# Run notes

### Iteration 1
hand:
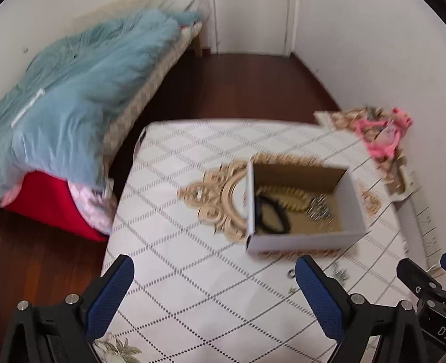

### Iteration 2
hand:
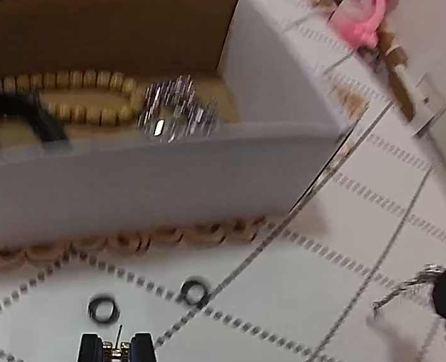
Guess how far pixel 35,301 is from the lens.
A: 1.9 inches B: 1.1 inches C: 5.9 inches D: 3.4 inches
C
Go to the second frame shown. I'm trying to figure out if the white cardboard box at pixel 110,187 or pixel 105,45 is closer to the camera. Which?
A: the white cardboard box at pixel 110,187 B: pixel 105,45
A
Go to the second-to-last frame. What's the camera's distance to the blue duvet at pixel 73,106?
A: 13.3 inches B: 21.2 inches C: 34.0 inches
A
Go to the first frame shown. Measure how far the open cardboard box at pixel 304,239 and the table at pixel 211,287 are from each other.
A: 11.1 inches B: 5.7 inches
B
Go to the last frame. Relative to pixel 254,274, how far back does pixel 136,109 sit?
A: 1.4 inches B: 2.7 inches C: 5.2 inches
A
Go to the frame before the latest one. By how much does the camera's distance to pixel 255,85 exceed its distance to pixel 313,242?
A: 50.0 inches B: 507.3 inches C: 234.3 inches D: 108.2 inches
A
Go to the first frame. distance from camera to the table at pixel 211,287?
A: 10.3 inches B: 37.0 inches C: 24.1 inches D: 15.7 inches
A
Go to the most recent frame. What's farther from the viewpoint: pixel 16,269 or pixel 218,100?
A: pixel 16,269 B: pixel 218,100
B
